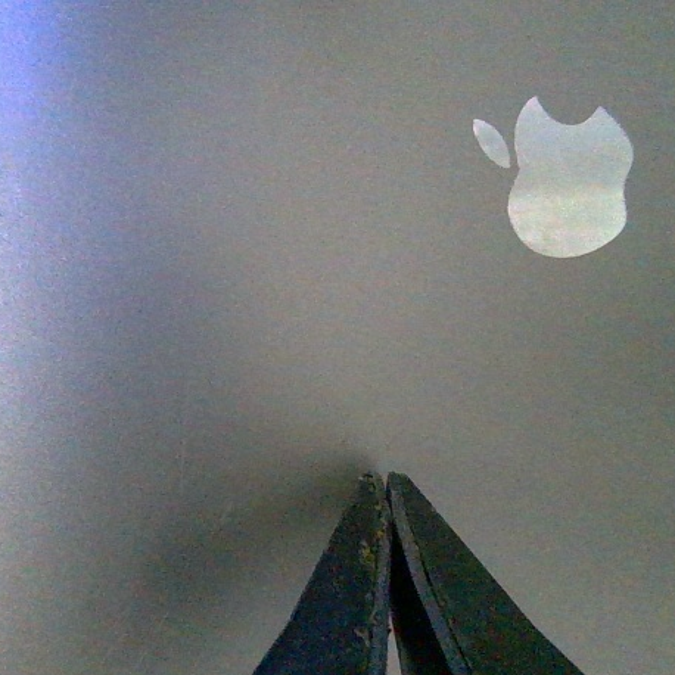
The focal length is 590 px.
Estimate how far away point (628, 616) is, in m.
0.118
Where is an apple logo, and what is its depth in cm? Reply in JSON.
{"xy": [566, 210], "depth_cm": 11.2}
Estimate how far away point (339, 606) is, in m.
0.067
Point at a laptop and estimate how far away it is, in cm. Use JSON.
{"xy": [249, 257], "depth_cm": 10.1}
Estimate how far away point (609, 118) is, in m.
0.114
